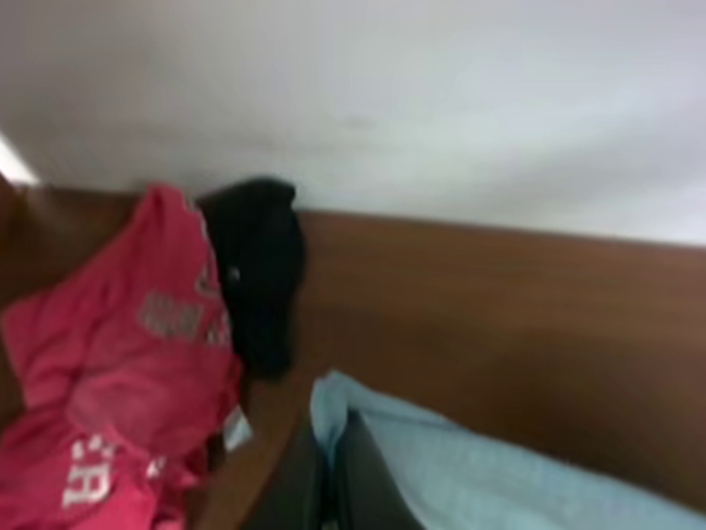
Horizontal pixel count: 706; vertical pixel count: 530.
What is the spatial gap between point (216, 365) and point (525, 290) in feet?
1.30

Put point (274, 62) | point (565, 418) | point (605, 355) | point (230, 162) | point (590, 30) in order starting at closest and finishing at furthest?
point (590, 30) → point (274, 62) → point (565, 418) → point (605, 355) → point (230, 162)

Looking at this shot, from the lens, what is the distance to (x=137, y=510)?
17.78 inches

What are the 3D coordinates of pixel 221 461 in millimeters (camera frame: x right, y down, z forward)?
(-146, 217, 519)

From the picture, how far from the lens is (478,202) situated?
64.2 cm

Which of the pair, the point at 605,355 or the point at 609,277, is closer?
the point at 605,355

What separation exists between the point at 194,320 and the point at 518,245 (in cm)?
43.5

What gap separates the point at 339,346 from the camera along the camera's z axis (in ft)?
1.93

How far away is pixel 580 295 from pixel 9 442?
687 mm

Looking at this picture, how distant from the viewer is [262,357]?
1.834ft

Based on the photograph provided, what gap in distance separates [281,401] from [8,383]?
33.9 centimetres

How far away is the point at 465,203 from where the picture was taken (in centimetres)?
64.8

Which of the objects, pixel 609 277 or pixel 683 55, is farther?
pixel 609 277

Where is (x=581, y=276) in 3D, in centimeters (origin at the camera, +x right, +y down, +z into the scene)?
(30.1, 1.5, 63.8)

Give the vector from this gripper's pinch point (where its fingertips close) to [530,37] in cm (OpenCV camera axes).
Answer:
(16.7, -24.2, 34.7)

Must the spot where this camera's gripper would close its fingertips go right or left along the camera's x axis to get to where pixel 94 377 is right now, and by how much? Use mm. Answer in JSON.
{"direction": "left", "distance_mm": 267}

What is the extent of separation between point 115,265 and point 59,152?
0.21 metres

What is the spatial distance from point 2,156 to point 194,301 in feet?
1.28

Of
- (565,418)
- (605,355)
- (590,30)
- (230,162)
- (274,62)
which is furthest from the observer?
(230,162)

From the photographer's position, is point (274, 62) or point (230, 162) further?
point (230, 162)

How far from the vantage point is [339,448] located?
7.6 cm

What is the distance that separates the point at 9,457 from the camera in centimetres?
47.3

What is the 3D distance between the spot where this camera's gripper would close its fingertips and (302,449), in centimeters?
2.1

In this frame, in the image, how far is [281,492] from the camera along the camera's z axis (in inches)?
2.47

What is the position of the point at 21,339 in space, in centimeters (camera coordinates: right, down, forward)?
(-40.7, 9.1, 56.5)

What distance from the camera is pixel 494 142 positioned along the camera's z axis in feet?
1.80

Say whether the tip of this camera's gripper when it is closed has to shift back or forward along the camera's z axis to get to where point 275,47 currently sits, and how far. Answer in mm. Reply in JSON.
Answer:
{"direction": "forward", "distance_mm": 382}
